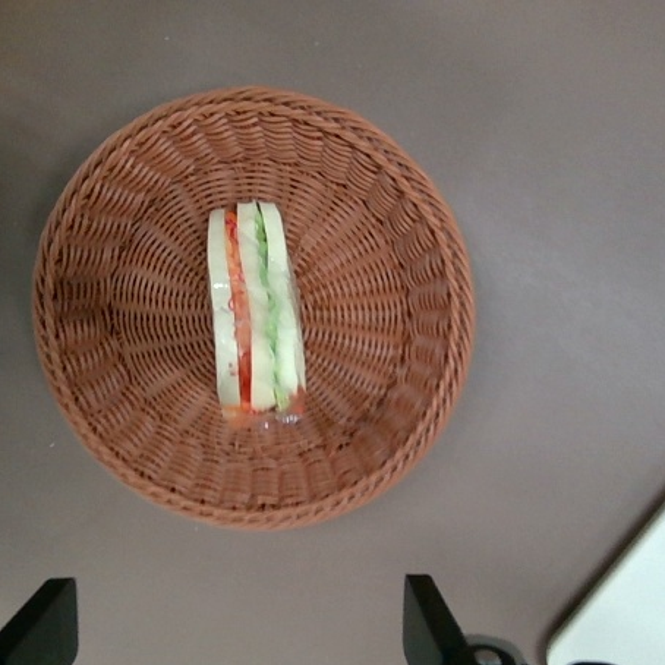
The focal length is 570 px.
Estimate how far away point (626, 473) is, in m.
0.448
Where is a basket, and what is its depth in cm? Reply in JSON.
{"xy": [122, 314], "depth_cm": 41.8}
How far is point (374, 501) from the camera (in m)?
0.460
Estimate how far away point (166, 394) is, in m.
0.430
